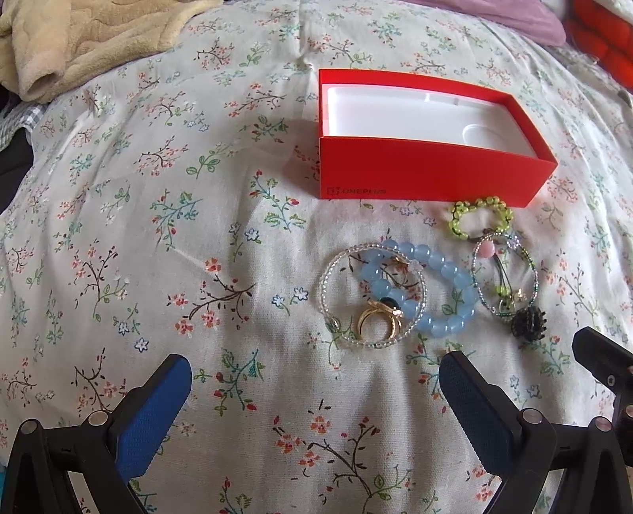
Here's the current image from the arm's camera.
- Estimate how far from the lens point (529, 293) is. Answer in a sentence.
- I'd estimate 16.6 cm.
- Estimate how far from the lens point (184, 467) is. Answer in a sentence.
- I'd estimate 12.2 cm.
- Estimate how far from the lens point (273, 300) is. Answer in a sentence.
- I'd estimate 17.0 cm.
